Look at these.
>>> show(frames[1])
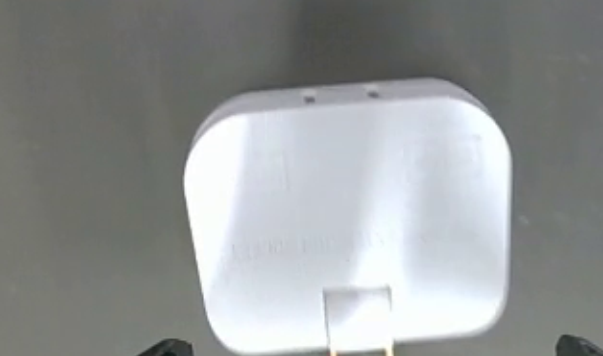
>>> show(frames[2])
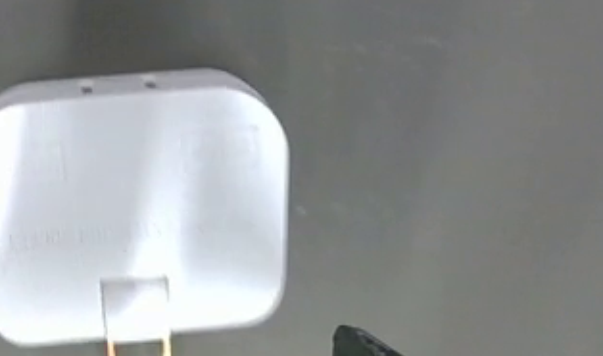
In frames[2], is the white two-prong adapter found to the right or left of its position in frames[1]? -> left
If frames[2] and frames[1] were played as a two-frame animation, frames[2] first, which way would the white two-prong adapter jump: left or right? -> right
